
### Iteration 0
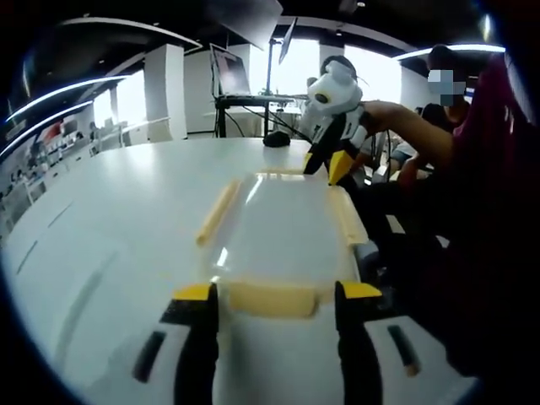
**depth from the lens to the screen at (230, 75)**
24.4 inches


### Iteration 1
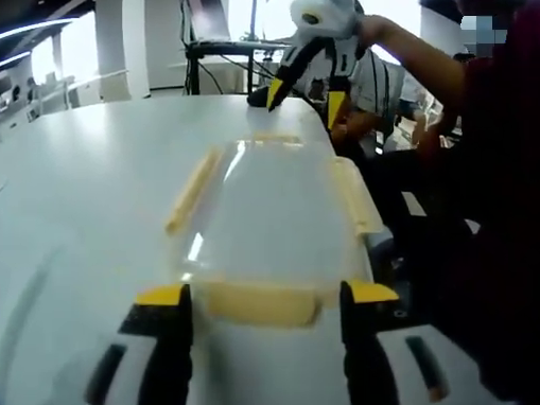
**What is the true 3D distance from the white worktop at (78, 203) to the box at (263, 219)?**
8.2 inches

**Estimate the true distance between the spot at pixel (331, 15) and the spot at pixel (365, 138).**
28.8 inches


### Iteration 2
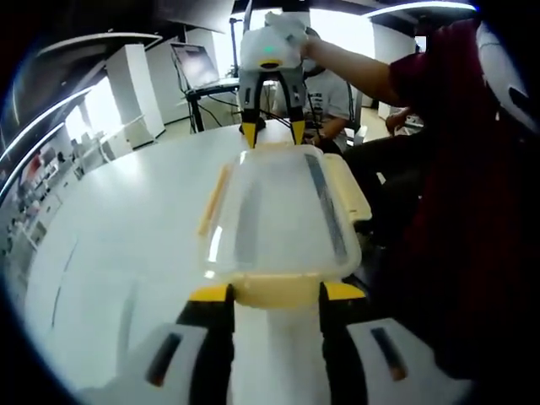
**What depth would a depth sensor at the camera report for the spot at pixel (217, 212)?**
6.4 inches

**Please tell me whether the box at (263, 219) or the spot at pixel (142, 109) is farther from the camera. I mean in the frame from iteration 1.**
The spot at pixel (142, 109)

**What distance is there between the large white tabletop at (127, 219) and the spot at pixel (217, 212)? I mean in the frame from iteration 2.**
10.3 inches

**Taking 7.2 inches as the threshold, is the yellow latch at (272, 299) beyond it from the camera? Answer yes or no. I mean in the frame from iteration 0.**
No

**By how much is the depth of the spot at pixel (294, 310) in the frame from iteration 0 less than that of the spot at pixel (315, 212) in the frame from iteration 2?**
1.7 inches

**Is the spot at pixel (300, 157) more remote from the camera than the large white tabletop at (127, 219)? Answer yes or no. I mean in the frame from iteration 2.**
No

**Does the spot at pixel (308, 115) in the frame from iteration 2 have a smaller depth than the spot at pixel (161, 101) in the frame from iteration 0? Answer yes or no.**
Yes

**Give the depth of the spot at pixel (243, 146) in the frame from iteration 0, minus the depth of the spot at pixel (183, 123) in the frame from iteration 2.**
-128.9 inches

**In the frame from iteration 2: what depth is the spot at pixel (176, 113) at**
146.3 inches

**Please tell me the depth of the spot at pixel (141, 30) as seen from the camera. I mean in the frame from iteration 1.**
106.9 inches

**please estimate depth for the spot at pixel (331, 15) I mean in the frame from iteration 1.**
7.3 inches

